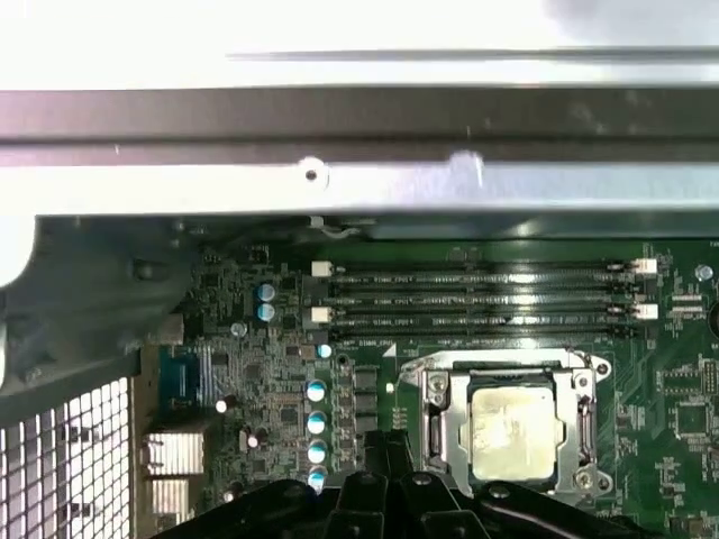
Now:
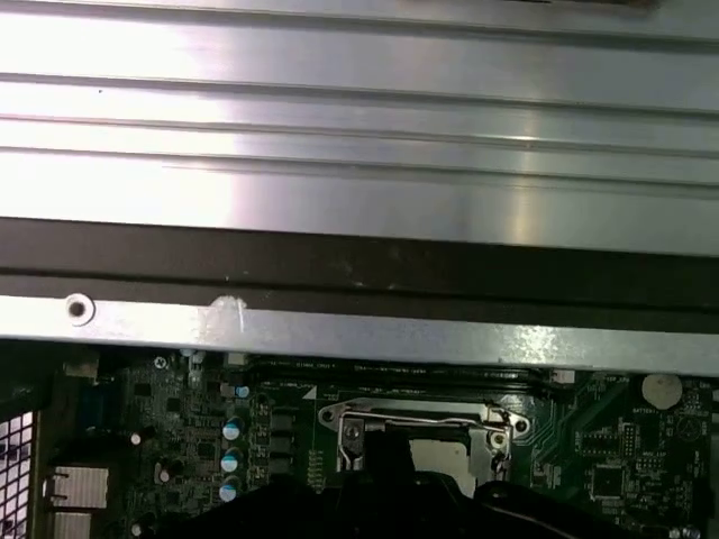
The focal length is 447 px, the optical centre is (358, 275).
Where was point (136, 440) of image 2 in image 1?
[221, 407]
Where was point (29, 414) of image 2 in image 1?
[124, 380]
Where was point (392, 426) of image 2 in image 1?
[476, 376]
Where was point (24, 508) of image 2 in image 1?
[126, 474]
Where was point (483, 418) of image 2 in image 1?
[564, 364]
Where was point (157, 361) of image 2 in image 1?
[234, 328]
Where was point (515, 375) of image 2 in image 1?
[593, 318]
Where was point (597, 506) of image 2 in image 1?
[683, 445]
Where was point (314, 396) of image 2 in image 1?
[393, 354]
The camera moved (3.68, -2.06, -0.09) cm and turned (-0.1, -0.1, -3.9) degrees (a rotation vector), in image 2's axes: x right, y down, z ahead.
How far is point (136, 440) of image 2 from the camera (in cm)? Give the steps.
Same point in image 1: (221, 407)
Lens distortion: small
Corrected for the turn = (221, 407) rotated by (0.1, 0.1, 3.9) degrees = (213, 396)
Shift in x = 213 - 136 = 77 px
Pixels from centre = 213 - 358 = -145 px
Depth = (focal length × move right - pixels from centre × move ahead) / shift = (447 × 3.68 - (-145) × (-0.09)) / 77 = (1644.96 - 13.05) / 77 = 1631.91 / 77 = 21.2 cm
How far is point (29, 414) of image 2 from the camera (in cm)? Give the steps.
Same point in image 1: (124, 380)
Lens distortion: small
Corrected for the turn = (124, 380) rotated by (0.1, 0.1, 3.9) degrees = (119, 363)
Shift in x = 119 - 29 = 90 px
Pixels from centre = 119 - 358 = -239 px
Depth = (focal length × move right - pixels from centre × move ahead) / shift = (447 × 3.68 - (-239) × (-0.09)) / 90 = (1644.96 - 21.51) / 90 = 1623.45 / 90 = 18.0 cm
